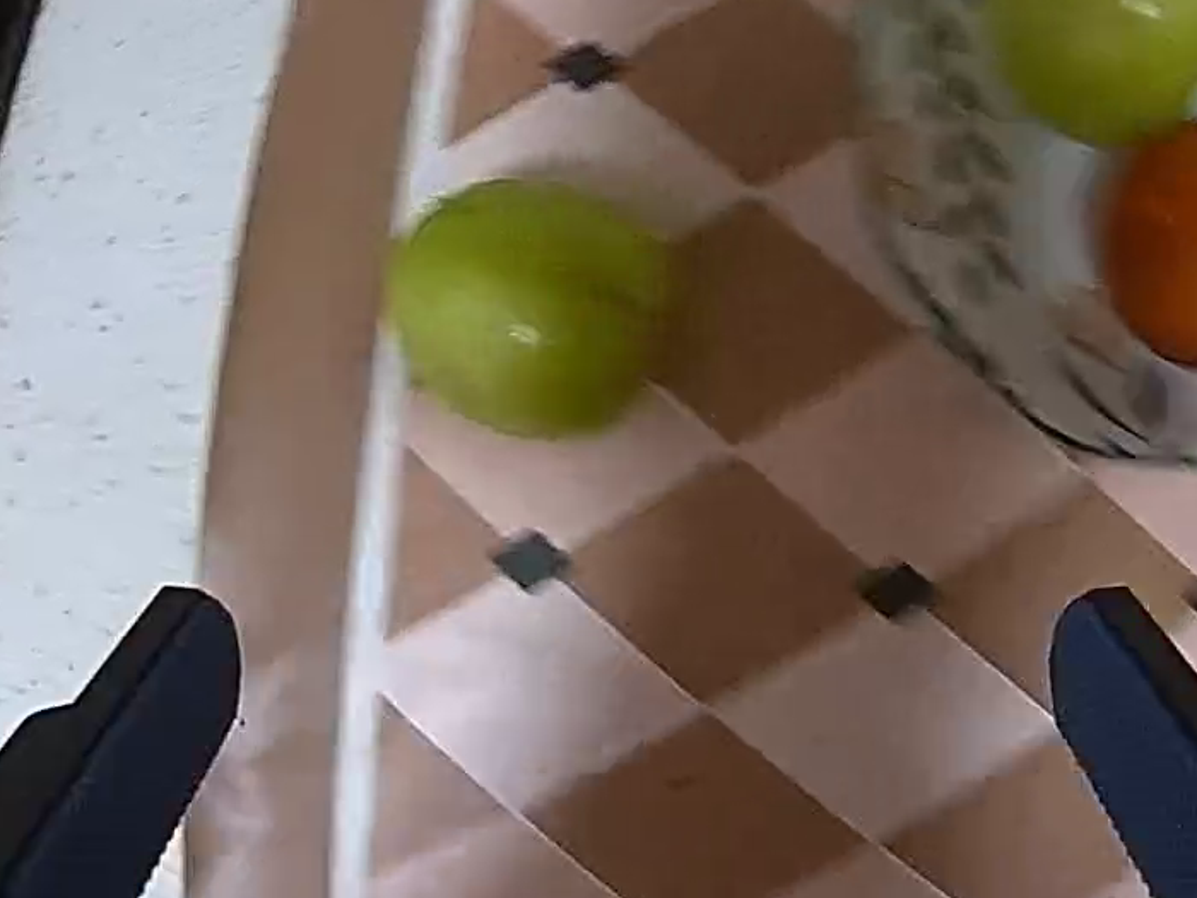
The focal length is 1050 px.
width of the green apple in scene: 5.6 centimetres
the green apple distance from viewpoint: 19.5 centimetres
